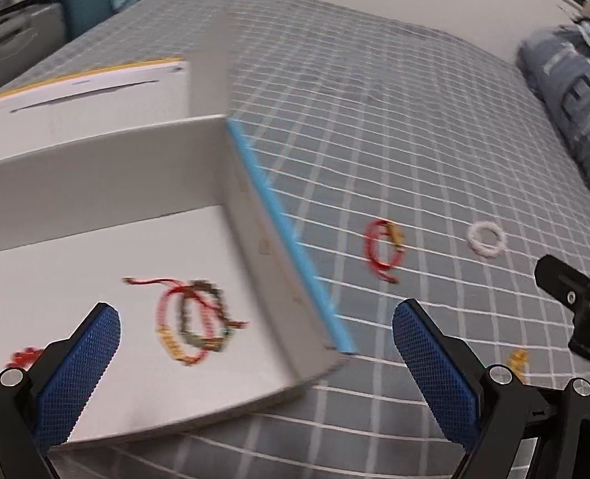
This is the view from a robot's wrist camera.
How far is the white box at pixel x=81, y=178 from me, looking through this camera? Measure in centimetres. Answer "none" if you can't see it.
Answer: Around 26.4 cm.
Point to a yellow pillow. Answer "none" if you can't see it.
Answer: none
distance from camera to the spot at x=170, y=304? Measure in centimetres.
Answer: Around 29.5 cm.
